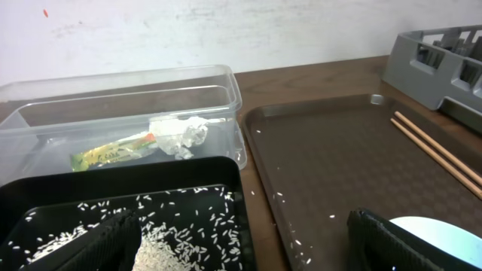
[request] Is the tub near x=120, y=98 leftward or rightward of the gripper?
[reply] To center on the tub near x=120, y=98, the arm must translate left.
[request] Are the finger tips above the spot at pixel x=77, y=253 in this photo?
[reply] Yes.
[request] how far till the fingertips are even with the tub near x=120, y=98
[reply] The axial distance from the jaws to the tub near x=120, y=98 is 11.7 in.
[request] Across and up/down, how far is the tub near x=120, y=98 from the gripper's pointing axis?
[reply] In gripper coordinates, pointing the fingers straight at the tub near x=120, y=98 calls for a shift of 7.5 in left and 1.7 in down.
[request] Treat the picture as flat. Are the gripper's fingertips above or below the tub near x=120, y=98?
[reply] The gripper's fingertips appear below the tub near x=120, y=98 in the picture.
